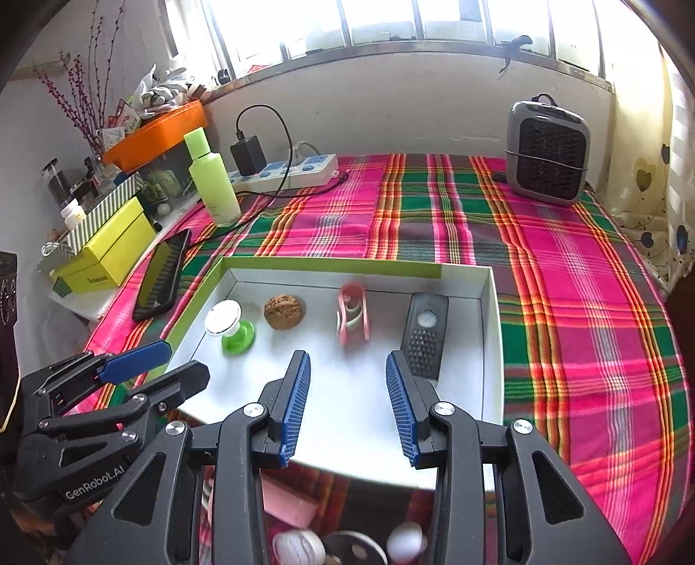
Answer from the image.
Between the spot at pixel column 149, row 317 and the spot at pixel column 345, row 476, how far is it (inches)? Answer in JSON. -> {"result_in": 11.1}
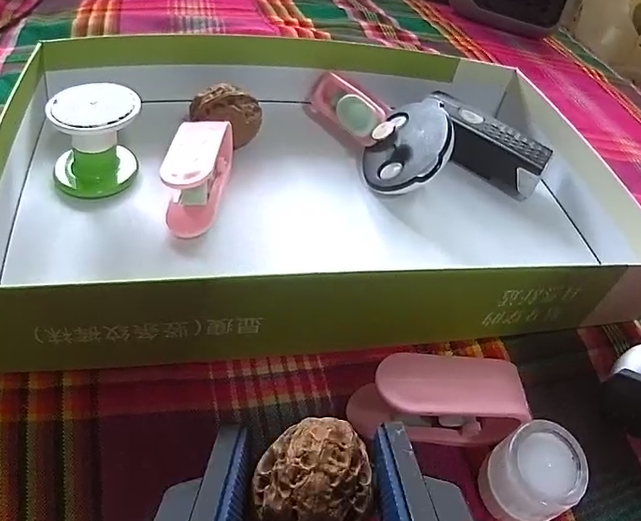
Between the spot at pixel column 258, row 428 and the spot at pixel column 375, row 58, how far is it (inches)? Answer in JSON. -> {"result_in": 7.2}
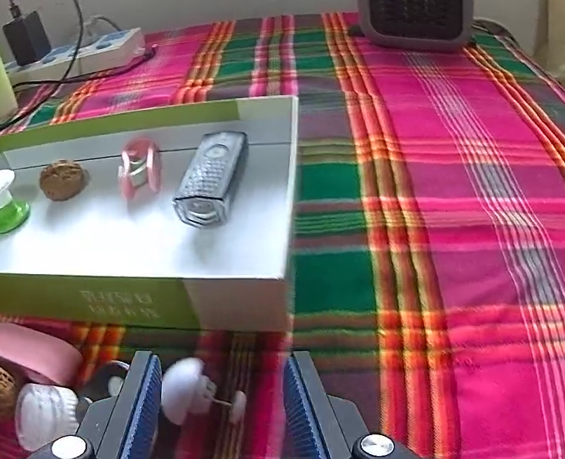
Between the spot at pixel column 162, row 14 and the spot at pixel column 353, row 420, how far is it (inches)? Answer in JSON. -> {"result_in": 25.9}
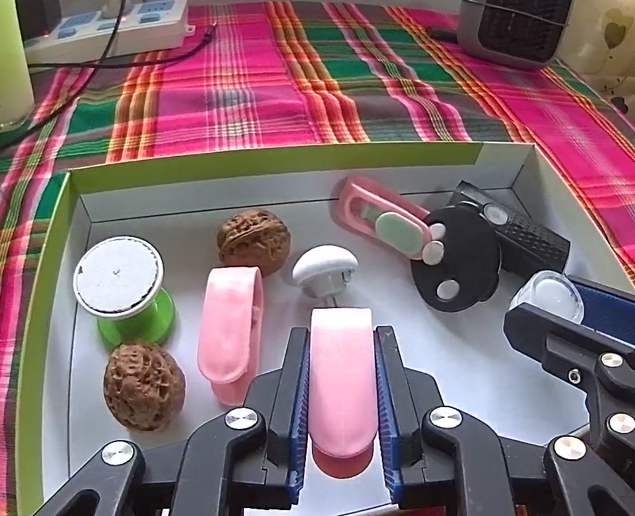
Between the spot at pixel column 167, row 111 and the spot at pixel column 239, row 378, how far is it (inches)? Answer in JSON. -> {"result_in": 7.5}
